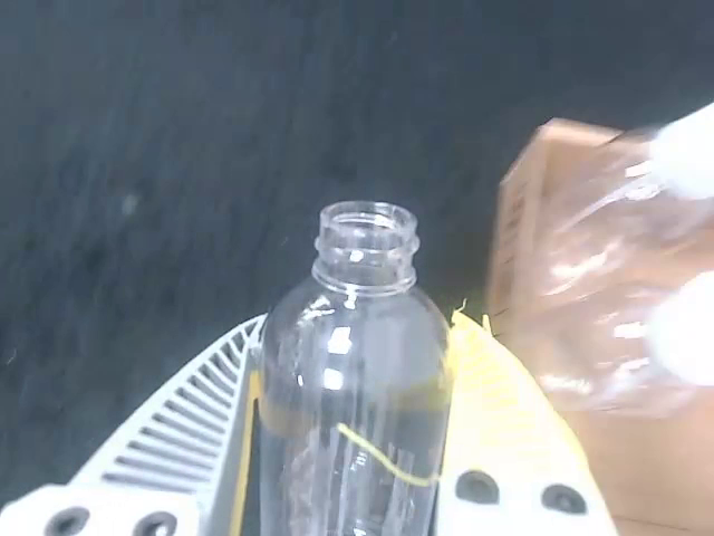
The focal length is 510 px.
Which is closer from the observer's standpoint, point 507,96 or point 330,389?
point 330,389

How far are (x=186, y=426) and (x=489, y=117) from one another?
224 mm

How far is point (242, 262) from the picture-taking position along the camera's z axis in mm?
243

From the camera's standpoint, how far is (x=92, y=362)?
0.231 metres

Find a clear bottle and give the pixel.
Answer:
(360, 335)

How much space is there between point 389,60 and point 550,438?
22.8 cm

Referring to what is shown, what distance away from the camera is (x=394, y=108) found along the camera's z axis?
10.37 inches

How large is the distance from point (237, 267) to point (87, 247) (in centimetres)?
7.5

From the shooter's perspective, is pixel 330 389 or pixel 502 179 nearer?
pixel 330 389

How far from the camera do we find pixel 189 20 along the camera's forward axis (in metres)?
0.280

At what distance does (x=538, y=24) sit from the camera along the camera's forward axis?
0.274 meters

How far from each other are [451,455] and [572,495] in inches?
0.74

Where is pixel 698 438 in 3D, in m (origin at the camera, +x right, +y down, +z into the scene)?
(0.153, 0.076, 0.219)

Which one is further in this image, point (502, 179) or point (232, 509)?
point (502, 179)

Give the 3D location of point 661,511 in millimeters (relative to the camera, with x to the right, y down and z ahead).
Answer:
(133, 105, 212)

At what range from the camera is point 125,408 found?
0.225 metres

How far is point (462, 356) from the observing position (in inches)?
4.43

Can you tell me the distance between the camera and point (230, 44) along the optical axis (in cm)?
27.6
